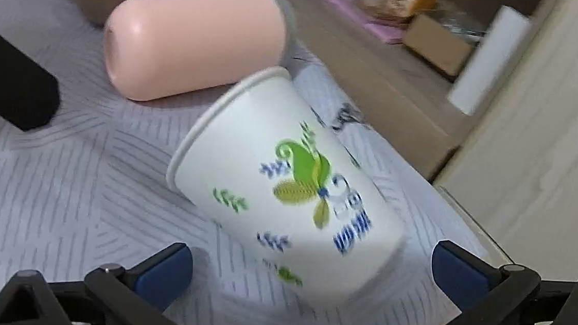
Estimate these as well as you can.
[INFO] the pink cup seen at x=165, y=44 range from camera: 17.9 centimetres
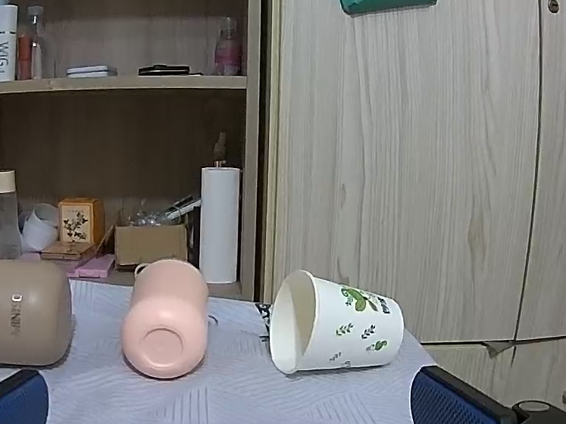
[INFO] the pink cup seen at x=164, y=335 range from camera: 36.2 centimetres
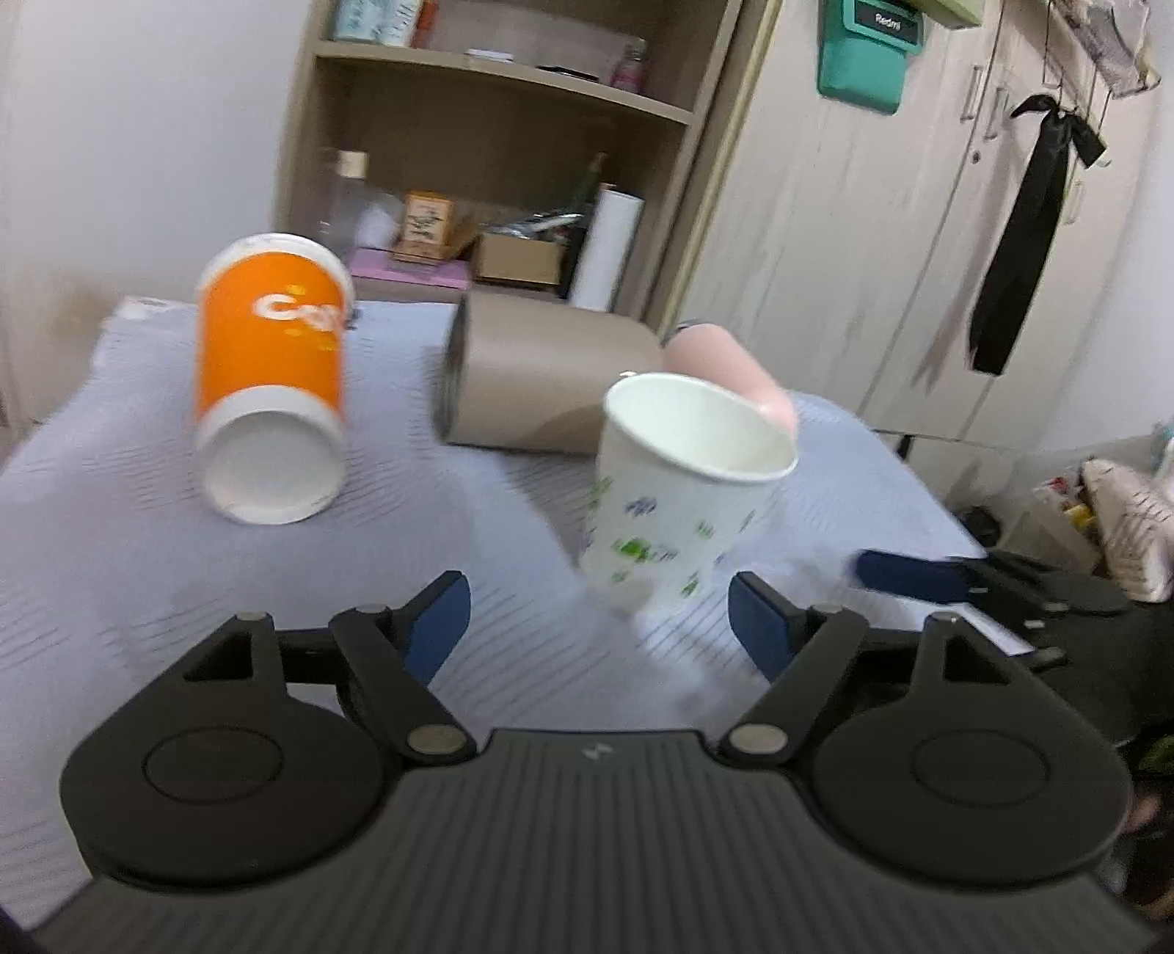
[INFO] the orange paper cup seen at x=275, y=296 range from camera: 19.8 centimetres
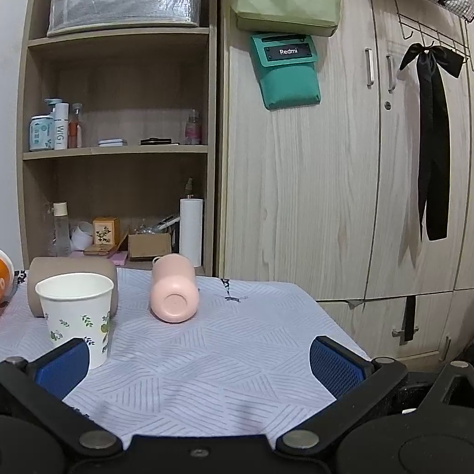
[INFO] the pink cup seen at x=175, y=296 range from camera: 39.0 centimetres
